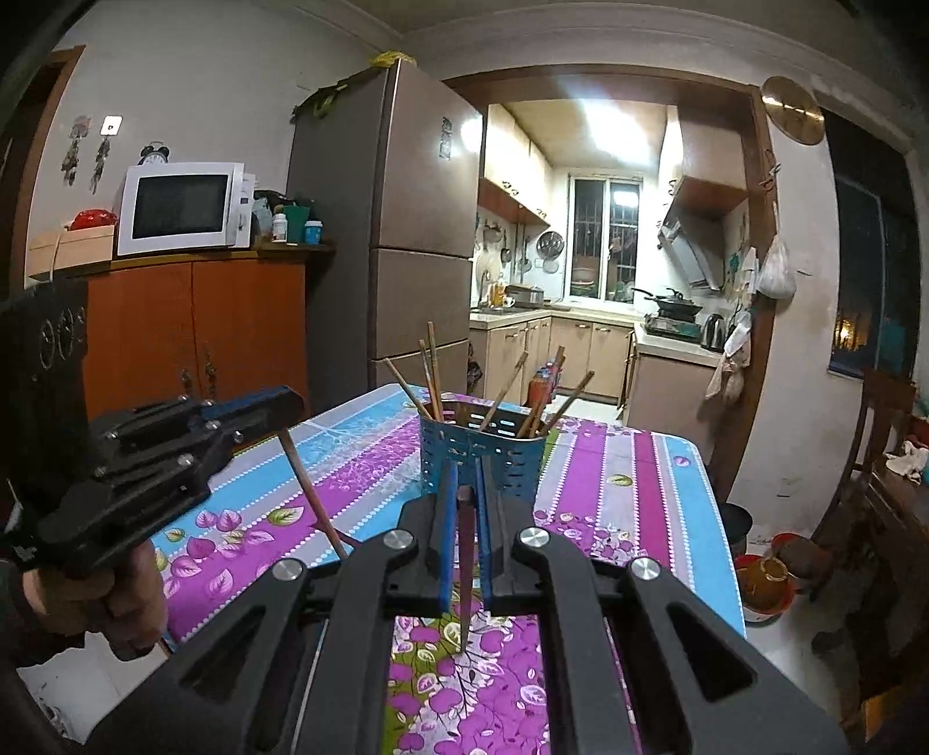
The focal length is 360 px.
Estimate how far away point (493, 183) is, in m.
2.018
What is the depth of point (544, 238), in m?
3.407
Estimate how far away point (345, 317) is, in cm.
111.8
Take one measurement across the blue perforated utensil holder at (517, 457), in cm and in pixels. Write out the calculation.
Physical span: about 13.9 cm
Opposite edges: (420, 444), (542, 456)
Span in pixels = sqrt((542 - 420)^2 + (456 - 444)^2) = 123 px
